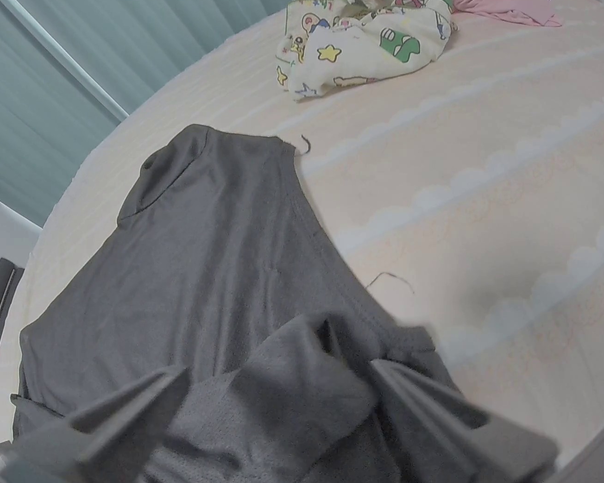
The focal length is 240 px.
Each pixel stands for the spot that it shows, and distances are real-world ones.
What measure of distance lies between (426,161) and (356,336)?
12.0 centimetres

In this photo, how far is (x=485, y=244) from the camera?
0.11m

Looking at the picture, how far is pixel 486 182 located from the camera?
0.13 metres

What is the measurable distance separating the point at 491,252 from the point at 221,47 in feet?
3.71

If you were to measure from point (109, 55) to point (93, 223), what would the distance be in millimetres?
1358

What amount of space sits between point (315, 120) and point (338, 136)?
0.139 ft

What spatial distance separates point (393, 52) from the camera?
197 millimetres

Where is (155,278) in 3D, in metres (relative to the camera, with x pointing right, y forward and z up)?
(-0.130, 0.190, -0.033)

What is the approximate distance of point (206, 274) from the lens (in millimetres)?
166

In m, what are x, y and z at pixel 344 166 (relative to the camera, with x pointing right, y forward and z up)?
(0.032, 0.174, 0.056)

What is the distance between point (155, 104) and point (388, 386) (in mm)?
1009

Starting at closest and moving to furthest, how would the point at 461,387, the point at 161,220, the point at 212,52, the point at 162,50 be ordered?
1. the point at 461,387
2. the point at 161,220
3. the point at 212,52
4. the point at 162,50

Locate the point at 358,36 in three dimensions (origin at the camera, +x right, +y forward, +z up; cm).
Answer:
(6.3, 20.0, 20.8)

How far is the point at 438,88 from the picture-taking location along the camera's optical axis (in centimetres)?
18.0

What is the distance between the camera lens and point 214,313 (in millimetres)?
146

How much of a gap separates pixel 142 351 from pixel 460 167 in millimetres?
264

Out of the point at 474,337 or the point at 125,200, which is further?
the point at 125,200

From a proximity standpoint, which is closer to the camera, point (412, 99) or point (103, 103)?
point (412, 99)

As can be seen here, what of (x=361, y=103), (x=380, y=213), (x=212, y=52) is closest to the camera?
(x=380, y=213)

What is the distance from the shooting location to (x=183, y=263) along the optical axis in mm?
182

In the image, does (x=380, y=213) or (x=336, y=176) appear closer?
(x=380, y=213)

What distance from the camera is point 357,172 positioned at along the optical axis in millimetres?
167

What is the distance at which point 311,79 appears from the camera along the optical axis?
0.21 meters
